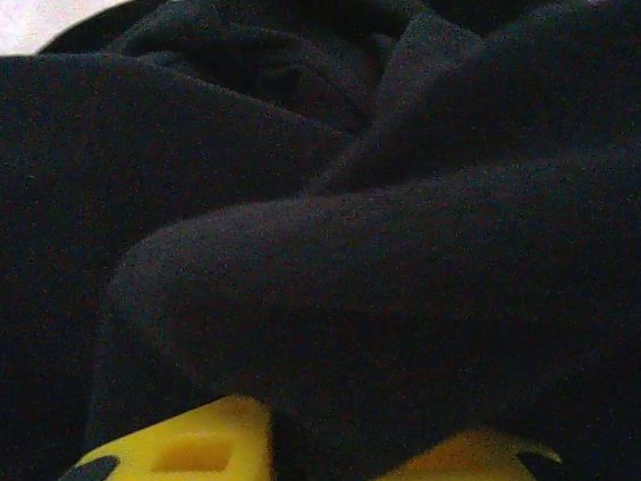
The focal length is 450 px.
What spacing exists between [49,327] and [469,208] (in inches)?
4.59

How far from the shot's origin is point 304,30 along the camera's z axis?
0.581ft

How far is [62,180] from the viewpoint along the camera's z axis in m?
0.123

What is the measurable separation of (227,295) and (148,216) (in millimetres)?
77

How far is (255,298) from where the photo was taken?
0.060 metres

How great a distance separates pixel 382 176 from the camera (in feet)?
0.232

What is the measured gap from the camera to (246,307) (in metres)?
0.061

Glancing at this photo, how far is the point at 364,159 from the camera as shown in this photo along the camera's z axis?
2.82 inches

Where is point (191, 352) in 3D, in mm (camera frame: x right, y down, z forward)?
(-20, 17, 67)

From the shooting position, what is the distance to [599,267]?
5.1 cm

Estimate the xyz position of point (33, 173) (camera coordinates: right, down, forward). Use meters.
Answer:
(-0.080, -0.019, 0.121)

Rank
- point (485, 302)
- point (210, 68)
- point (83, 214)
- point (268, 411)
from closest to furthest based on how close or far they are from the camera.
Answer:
point (485, 302), point (268, 411), point (83, 214), point (210, 68)

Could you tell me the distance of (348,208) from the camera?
0.062 meters

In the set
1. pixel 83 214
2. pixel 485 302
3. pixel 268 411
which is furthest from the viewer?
pixel 83 214

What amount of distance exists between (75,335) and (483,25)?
213 millimetres

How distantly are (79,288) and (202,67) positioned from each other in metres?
0.087

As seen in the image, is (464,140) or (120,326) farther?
(120,326)

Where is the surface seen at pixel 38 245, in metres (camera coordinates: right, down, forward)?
(-0.078, 0.001, 0.121)

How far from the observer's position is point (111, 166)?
0.125m

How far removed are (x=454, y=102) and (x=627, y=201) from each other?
0.086 ft

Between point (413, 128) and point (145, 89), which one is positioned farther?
point (145, 89)

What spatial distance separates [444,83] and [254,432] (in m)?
0.060

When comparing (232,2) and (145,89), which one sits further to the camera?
(232,2)
